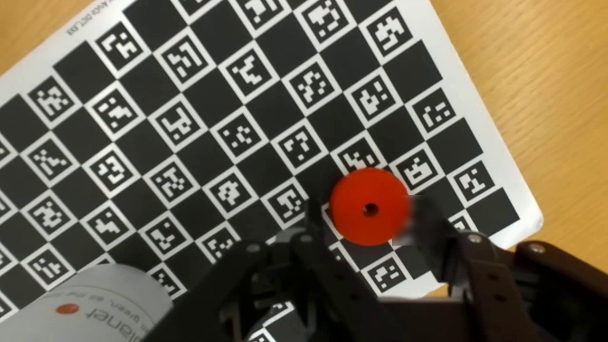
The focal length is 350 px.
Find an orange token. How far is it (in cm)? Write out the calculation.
Pixel: (370, 198)
Endpoints: (334, 224), (405, 189)
Size in the image = √((405 - 334)² + (224 - 189)²) = 79 px
Actual size ≈ 3.6 cm
Depth = focal length × actual size / size in the image = 350 × 3.6 / 79 = 15.9 cm
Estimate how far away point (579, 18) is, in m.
0.16
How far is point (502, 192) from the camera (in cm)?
16.8
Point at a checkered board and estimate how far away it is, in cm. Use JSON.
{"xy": [195, 109], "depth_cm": 15.7}
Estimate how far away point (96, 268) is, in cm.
17.2
